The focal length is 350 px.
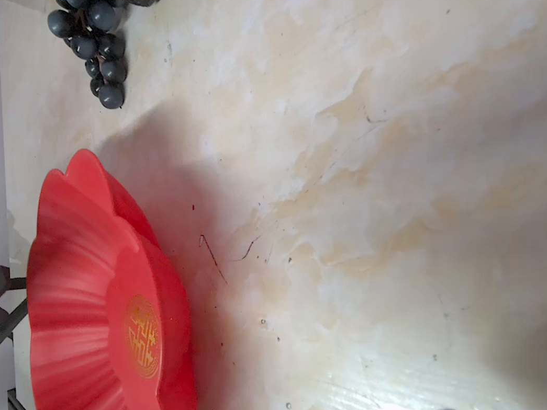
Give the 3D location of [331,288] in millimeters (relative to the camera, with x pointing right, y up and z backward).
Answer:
(25, -35, -153)

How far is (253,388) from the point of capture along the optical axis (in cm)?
18.5

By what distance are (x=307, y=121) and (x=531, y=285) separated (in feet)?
0.34

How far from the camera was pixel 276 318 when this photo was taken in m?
0.17

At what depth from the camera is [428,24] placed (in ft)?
0.43

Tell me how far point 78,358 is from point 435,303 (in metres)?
0.28

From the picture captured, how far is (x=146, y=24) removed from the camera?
0.27 metres

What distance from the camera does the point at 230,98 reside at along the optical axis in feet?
0.66

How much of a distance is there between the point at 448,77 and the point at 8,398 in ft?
2.76

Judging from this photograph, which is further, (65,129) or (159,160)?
(65,129)

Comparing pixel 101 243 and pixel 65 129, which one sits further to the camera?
pixel 65 129

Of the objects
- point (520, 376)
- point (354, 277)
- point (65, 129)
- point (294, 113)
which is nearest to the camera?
point (520, 376)

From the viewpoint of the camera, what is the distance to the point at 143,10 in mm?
271

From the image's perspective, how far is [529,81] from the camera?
4.30 inches

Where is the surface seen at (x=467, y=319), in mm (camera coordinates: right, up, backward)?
(65, -36, -117)

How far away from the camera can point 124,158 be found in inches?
11.55

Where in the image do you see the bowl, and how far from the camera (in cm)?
(78, 288), 27.5 cm
